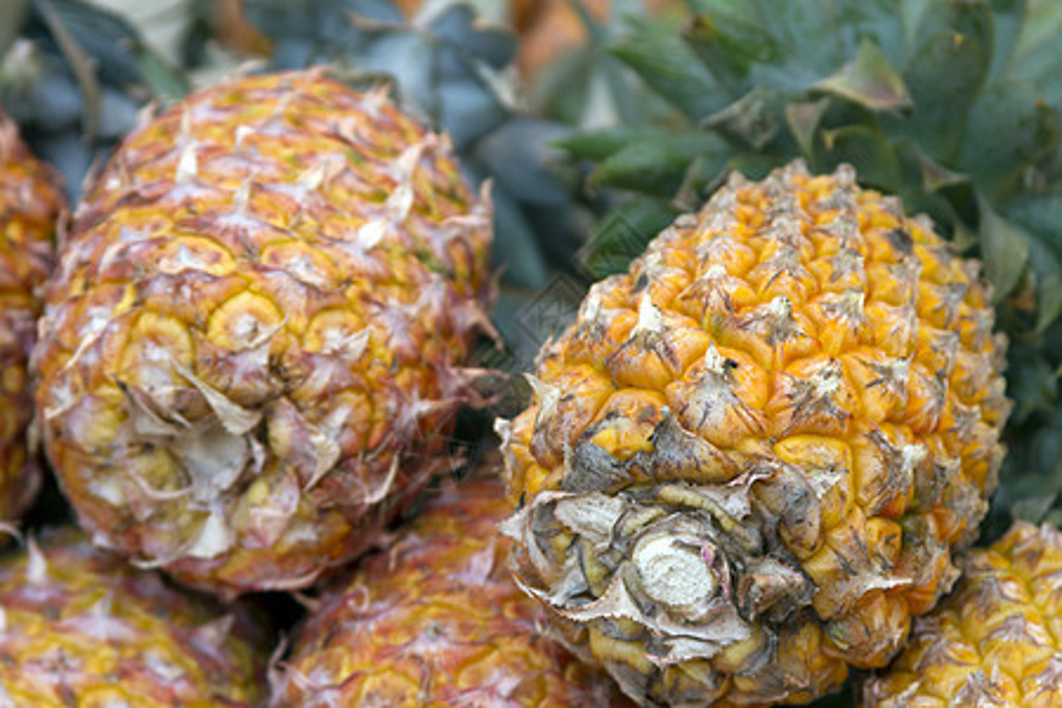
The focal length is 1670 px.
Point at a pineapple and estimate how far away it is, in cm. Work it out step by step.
Position in the image: (260, 331)
Edge pixels: (166, 567), (359, 95)
Size in pixels = sqrt((359 - 166)^2 + (567 - 95)^2) = 510 px
Physical size: about 12.2 cm
Depth = focal length * physical size / size in pixels = 1670 * 12.2 / 510 = 39.9 cm
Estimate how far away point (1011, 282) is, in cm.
40.7
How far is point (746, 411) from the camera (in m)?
0.342
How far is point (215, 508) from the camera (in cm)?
39.8
